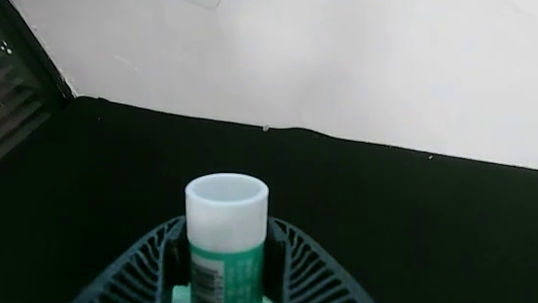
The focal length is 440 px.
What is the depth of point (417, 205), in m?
0.39
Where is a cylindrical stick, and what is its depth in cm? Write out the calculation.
Location: (225, 296)
Edges: (189, 283), (261, 283)
Span in the image = 261 - 189 = 72 px
Real span: about 2.0 cm
Distance from the camera = focal length * real span / span in the image = 440 * 2.0 / 72 = 12.2 cm
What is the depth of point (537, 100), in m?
0.32
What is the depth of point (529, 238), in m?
0.35
